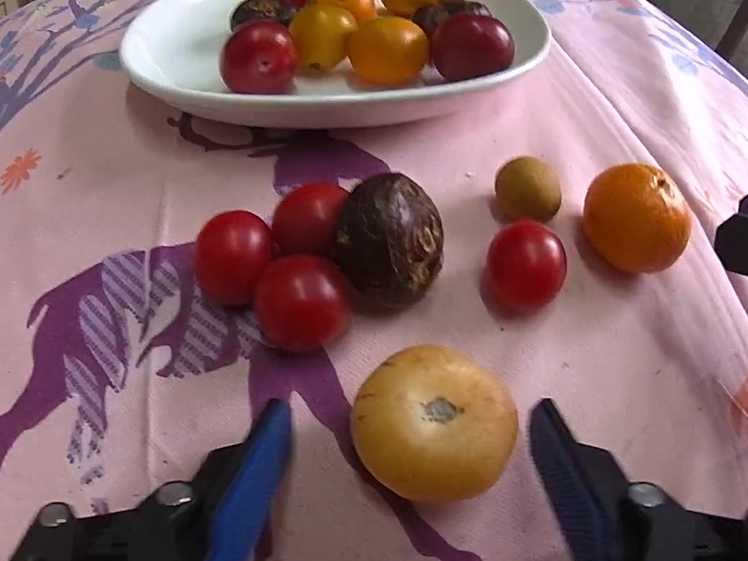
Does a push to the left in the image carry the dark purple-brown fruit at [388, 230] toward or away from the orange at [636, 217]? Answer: Away from
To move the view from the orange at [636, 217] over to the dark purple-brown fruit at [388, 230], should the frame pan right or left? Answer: Left
